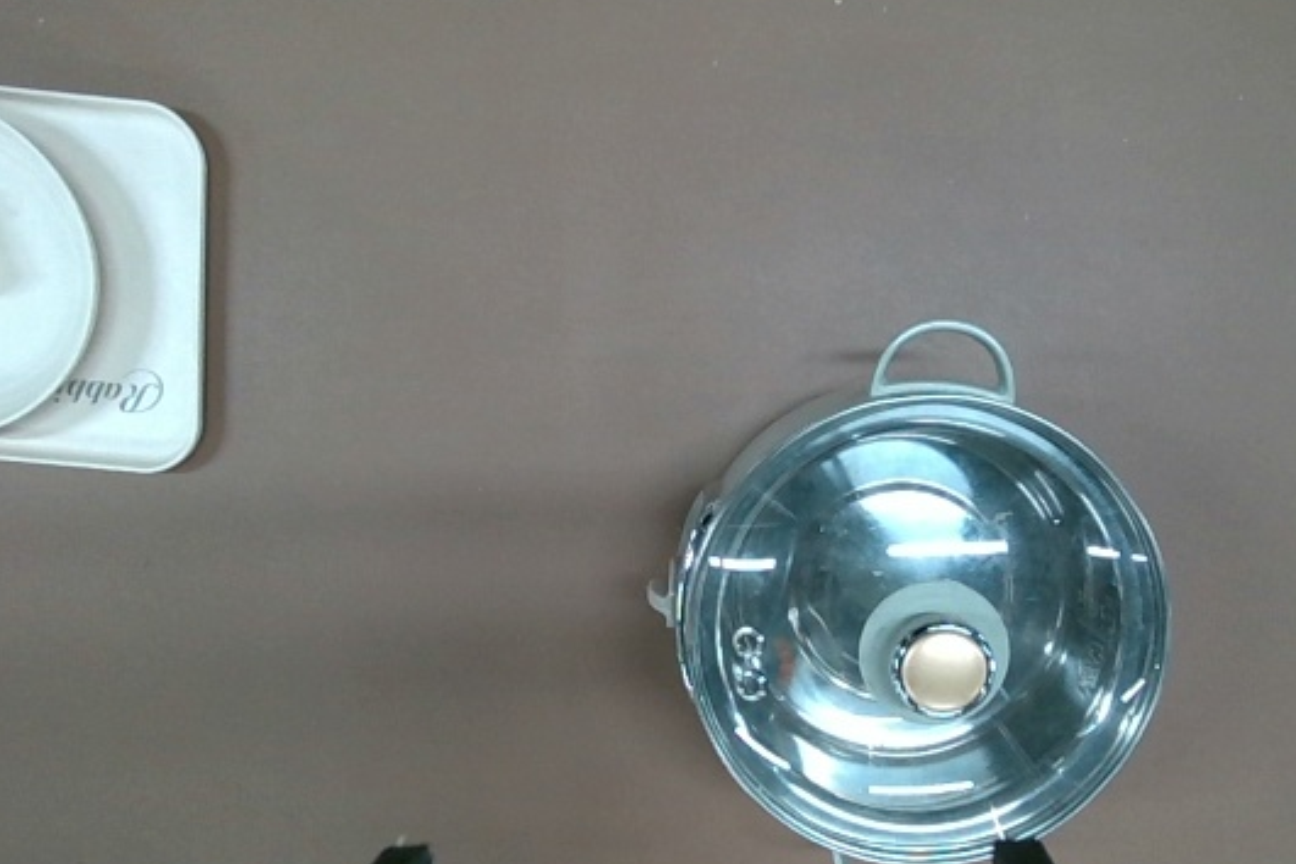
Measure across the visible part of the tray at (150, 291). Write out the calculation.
True size ≈ 21.9 cm
Opposite edges: (98, 98), (98, 467)
Apparent size = 467 - 98 = 369 px
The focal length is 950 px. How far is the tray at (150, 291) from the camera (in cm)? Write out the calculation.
Depth = focal length × true size / apparent size = 950 × 21.9 / 369 = 56.4 cm
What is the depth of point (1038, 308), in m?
0.577
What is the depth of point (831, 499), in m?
0.567
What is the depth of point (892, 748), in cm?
56.2
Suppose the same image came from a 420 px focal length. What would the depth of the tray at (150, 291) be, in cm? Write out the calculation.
Depth = focal length × true size / apparent size = 420 × 21.9 / 369 = 24.9 cm
